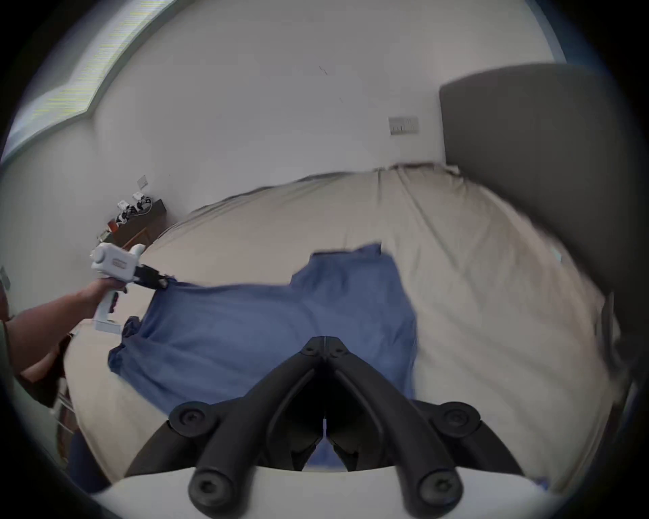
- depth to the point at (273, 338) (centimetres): 27.5
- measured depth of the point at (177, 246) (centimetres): 74.5
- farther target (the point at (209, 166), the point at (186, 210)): point at (186, 210)
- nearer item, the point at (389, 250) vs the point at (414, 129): point at (389, 250)
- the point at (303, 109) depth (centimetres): 88.3
